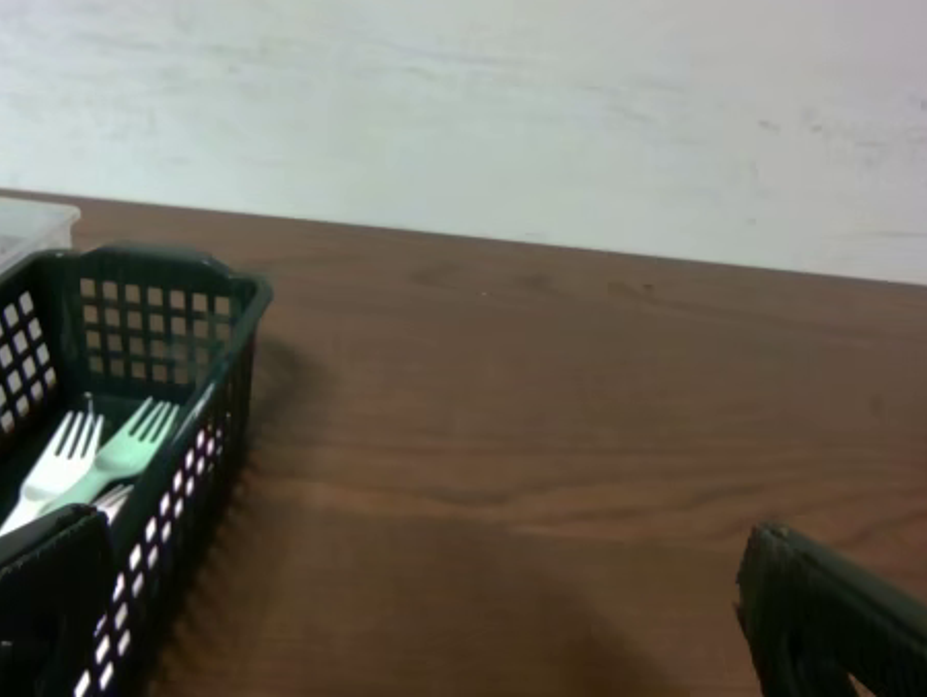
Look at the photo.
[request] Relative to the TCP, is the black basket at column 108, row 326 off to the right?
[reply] no
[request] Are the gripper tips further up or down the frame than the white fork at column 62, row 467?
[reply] down
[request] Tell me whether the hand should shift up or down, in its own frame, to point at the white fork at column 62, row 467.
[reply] down
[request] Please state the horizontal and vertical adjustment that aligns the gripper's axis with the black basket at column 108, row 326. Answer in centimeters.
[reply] 16.9 to the left and 7.9 down
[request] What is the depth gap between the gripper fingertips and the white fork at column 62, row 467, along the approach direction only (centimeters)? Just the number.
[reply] 19.5
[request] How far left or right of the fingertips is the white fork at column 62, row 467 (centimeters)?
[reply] 17.7 to the left
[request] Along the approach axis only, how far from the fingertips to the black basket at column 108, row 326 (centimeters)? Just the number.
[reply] 25.1
